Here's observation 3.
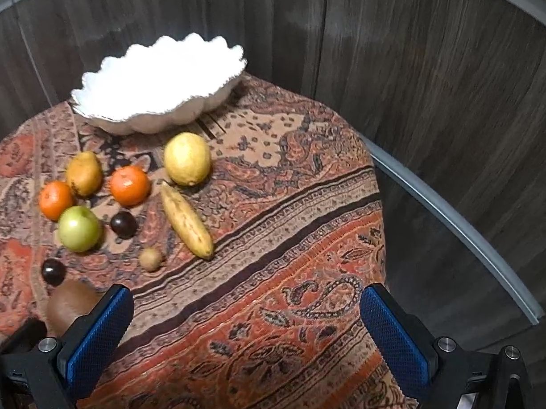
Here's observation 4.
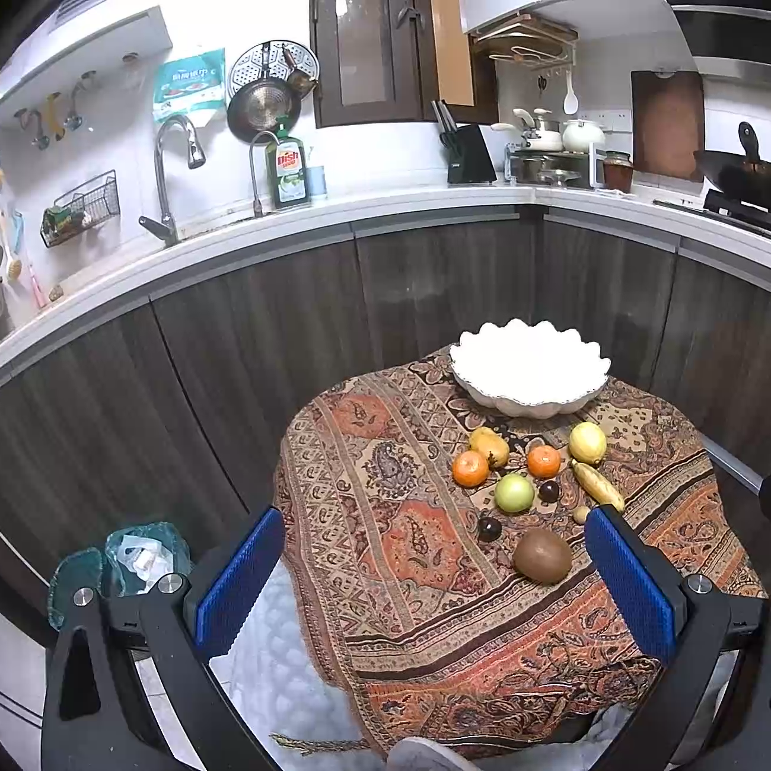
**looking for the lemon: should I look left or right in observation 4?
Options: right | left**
right

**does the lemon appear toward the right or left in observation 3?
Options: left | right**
left

